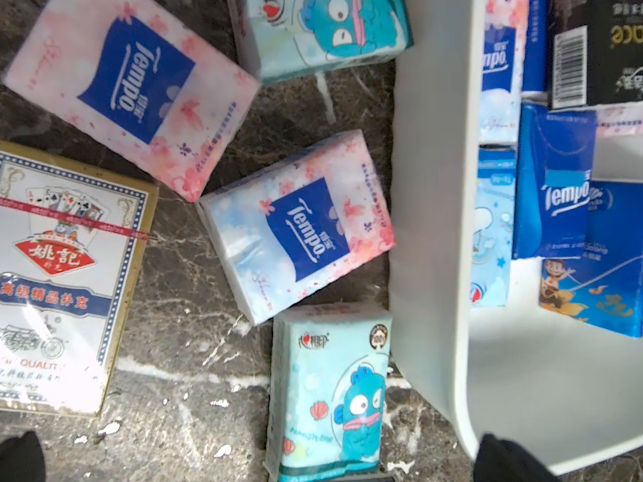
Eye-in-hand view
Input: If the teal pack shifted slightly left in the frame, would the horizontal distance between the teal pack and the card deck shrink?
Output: yes
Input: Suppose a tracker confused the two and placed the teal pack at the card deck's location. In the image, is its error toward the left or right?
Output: left
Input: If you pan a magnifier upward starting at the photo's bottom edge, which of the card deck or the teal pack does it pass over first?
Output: the teal pack
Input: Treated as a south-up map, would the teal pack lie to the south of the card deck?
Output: no
